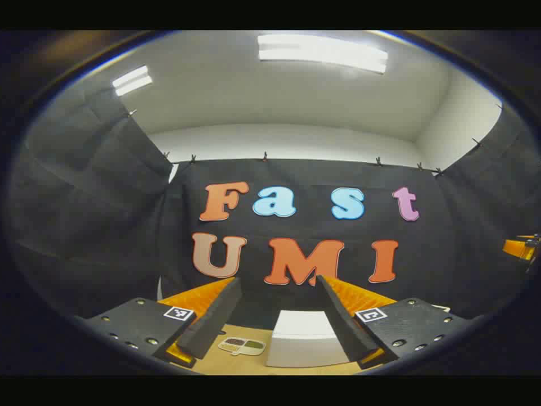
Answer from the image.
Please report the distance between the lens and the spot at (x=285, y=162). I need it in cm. That's 83.0 centimeters.
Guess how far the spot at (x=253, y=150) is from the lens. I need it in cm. It's roughly 143.1 centimeters from the lens.
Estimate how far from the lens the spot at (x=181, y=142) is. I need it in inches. 59.5 inches from the camera.
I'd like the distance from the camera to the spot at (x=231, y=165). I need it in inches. About 33.5 inches from the camera.
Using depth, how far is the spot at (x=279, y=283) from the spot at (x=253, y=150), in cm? Just about 117.2 centimeters.
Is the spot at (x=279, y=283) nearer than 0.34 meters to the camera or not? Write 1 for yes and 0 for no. 0
